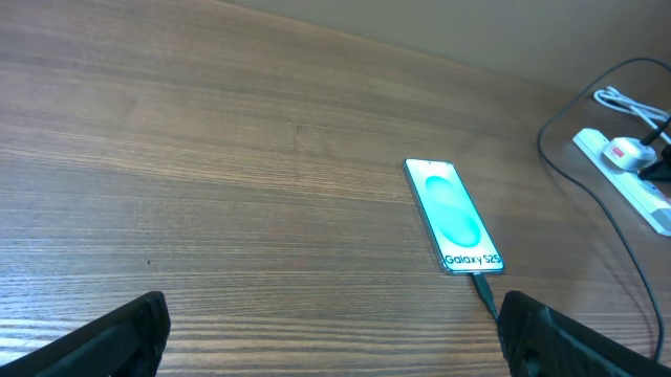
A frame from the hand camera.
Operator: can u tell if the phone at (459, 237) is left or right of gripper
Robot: Right
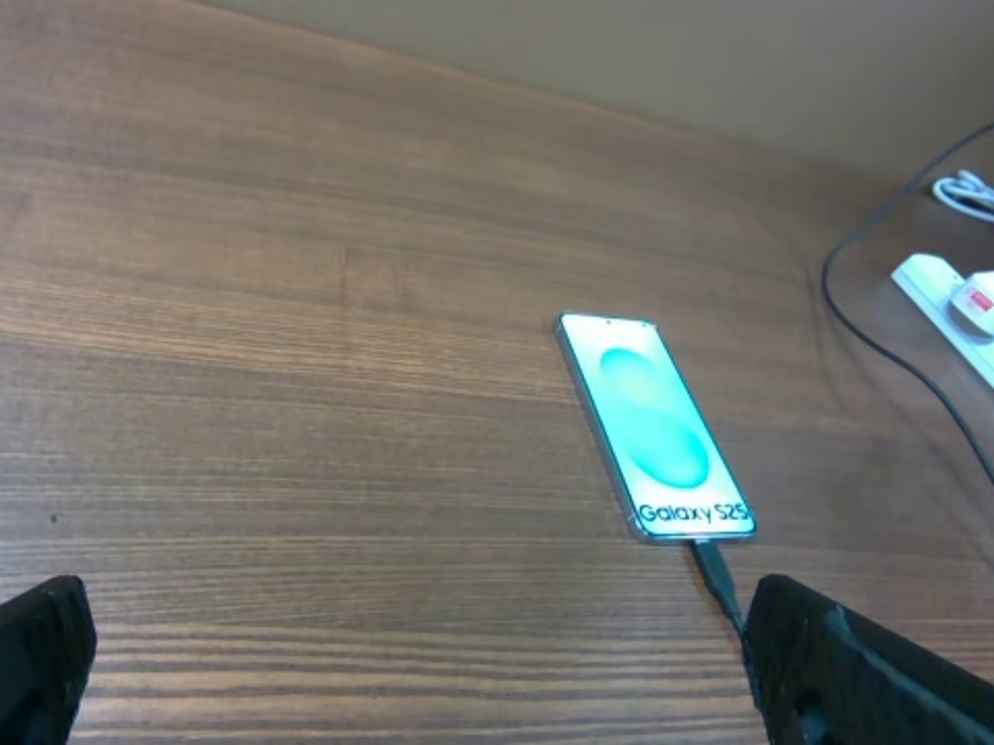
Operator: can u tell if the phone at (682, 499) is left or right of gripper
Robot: Right
